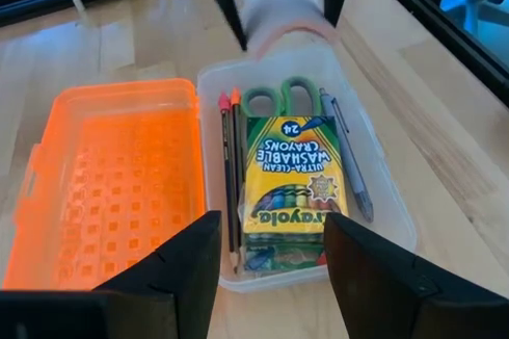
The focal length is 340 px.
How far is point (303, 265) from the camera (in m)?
0.239
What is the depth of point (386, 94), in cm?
32.5
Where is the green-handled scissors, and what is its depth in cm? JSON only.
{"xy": [280, 99], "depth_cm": 32.7}
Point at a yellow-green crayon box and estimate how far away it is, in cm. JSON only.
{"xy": [295, 183], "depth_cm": 23.9}
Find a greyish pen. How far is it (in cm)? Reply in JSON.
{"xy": [329, 103], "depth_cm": 31.1}
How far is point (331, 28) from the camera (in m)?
0.243
